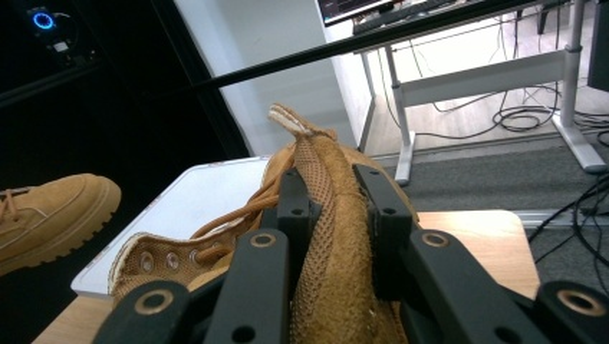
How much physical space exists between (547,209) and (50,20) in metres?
2.006

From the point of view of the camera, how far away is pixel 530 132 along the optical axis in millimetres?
1567

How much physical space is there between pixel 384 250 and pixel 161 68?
1530 millimetres

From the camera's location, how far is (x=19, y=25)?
112.8 cm

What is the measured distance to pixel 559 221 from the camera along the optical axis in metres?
1.105

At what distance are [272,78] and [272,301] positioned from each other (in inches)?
71.40

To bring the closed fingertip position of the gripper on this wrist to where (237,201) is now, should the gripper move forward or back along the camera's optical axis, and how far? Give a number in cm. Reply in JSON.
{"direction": "forward", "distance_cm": 29.5}

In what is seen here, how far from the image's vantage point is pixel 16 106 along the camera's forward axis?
111.4 cm

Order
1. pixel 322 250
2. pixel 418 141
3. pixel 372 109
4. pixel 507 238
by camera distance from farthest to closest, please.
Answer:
pixel 372 109 → pixel 418 141 → pixel 507 238 → pixel 322 250

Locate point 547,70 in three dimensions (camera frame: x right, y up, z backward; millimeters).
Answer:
(1125, 466, -1419)

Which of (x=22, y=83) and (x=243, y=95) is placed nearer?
(x=22, y=83)

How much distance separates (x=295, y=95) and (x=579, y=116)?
4.724ft

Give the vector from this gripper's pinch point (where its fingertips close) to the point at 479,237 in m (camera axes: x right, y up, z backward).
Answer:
(0.242, -0.085, -0.329)

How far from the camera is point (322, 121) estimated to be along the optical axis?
1.844 metres

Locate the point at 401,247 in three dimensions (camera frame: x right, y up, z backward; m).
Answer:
(0.025, -0.019, -0.080)

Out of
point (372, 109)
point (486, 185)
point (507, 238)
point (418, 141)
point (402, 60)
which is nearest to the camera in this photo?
point (507, 238)

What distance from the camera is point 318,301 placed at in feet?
0.233

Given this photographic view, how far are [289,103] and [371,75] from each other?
89.2 cm

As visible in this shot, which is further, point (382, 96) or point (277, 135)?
point (382, 96)

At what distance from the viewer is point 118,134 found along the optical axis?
142.3cm

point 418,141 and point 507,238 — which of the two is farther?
point 418,141

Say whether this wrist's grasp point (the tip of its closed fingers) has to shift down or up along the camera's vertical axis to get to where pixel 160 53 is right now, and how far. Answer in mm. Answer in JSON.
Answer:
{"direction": "up", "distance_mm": 523}

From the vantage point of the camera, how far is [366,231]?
0.083 m

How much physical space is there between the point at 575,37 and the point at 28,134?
218.1 cm

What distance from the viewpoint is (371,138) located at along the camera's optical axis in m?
2.053

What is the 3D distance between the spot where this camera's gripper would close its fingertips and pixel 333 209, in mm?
25

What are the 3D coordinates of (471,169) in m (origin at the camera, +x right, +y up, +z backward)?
(0.814, 0.012, -1.496)
